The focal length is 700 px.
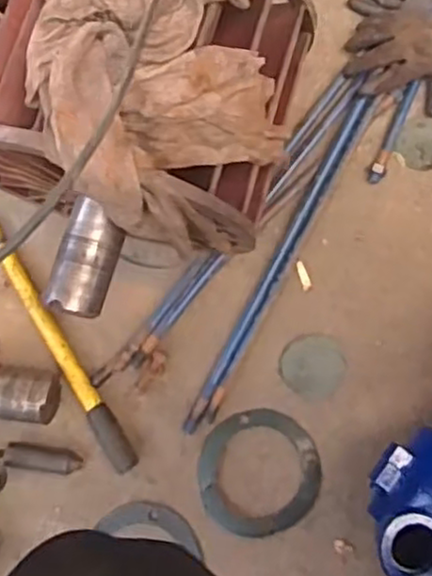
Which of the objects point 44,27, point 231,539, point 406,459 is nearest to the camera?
point 44,27

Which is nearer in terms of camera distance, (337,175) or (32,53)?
(32,53)

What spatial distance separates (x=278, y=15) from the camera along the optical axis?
73.3 centimetres

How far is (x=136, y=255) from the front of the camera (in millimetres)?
925

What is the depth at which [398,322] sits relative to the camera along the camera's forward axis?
89.3 centimetres

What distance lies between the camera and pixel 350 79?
0.916 m

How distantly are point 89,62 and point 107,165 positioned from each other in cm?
8.8

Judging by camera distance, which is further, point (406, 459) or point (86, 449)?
point (86, 449)

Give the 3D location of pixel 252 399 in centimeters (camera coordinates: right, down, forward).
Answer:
(4.7, 13.5, 89.0)

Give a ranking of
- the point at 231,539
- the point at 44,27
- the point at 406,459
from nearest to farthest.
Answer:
the point at 44,27 → the point at 406,459 → the point at 231,539

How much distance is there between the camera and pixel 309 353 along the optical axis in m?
0.892

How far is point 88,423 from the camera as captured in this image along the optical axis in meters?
0.895

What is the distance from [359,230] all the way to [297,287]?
0.112 meters

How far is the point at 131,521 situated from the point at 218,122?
496 mm

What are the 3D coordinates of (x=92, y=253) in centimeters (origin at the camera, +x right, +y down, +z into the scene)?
(-12.9, -3.8, 75.1)

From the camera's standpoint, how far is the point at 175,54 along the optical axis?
620 mm

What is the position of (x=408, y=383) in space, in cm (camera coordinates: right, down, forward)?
(24.3, 11.8, 88.2)

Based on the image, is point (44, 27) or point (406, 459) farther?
point (406, 459)

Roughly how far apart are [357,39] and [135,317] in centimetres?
48.0

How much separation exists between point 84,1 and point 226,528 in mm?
614

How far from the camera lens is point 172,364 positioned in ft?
2.940

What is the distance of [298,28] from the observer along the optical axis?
72.5 cm

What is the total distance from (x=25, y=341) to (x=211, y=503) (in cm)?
30.5
